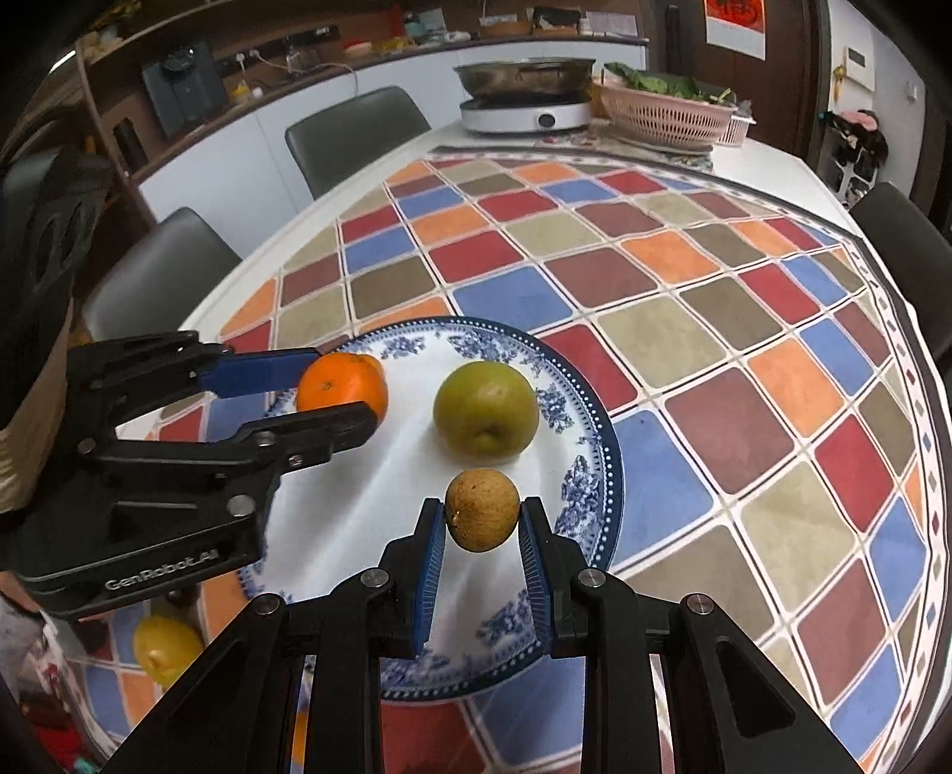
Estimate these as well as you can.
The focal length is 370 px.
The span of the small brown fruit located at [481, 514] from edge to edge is 0.9 inches.
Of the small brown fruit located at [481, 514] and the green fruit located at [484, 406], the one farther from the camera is the green fruit.
